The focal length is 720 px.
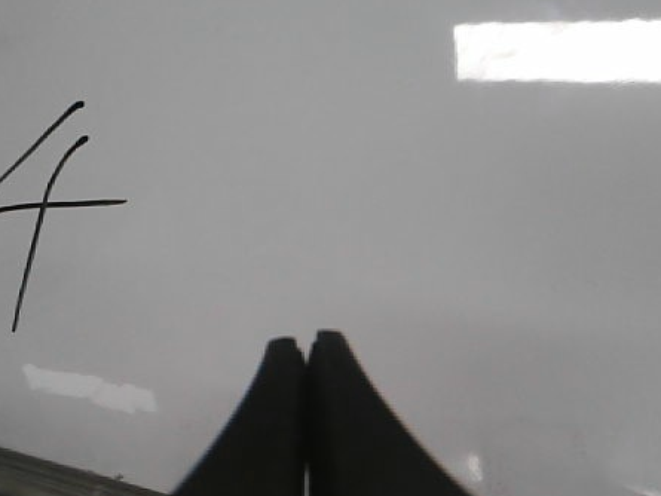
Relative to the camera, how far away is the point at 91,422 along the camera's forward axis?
1.038ft

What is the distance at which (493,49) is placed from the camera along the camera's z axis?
299 millimetres

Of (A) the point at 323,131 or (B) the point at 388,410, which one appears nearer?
(B) the point at 388,410

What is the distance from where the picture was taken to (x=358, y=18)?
1.055 feet

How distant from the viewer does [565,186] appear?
0.913 ft

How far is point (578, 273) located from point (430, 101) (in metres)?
0.091

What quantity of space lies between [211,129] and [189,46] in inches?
1.88

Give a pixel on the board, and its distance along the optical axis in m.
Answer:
[348,0], 0.325 m

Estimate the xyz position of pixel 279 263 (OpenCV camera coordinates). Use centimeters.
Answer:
(-2.1, 0.7, 30.7)

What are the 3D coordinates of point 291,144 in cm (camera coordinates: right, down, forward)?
(-1.7, -4.6, 31.8)

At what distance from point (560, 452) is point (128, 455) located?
6.70 inches

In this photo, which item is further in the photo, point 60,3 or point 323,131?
point 60,3

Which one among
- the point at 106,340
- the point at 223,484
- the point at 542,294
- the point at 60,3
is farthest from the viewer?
the point at 60,3

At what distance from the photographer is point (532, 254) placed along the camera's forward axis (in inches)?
10.89

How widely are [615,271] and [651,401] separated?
4.5 centimetres

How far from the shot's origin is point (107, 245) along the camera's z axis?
1.099 ft

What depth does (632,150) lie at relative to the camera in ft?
0.898

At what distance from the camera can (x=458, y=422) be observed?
27.2 cm
